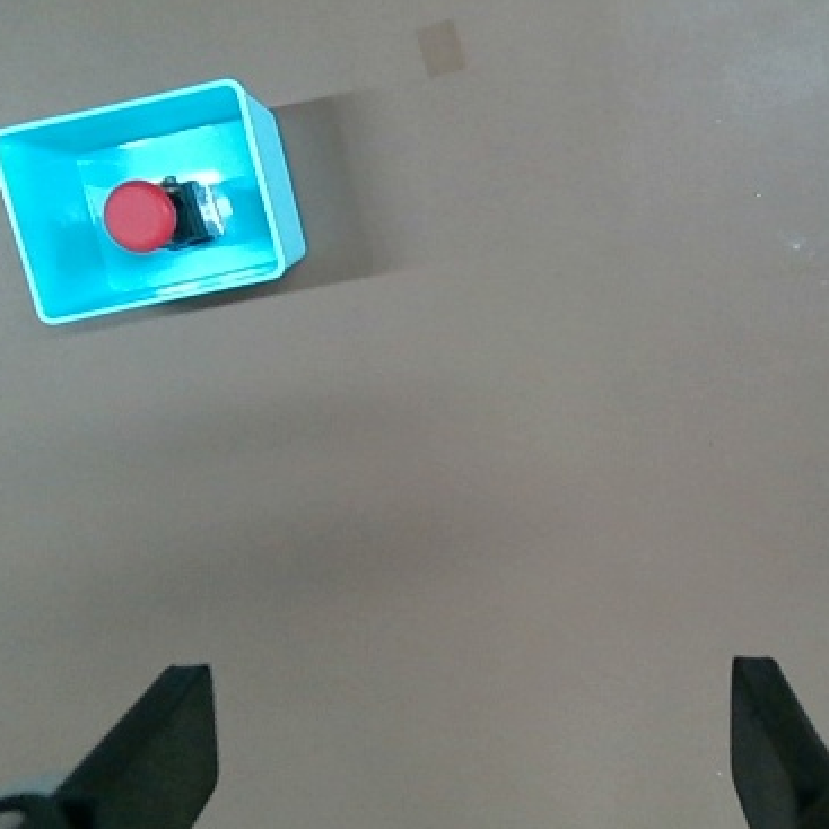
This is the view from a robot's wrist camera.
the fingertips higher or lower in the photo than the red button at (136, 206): Lower.
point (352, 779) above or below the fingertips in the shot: Below.
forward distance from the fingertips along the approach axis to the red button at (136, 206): 31 centimeters.
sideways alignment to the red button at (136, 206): Left by 20 centimeters.
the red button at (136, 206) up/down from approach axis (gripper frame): Up by 11 centimeters.
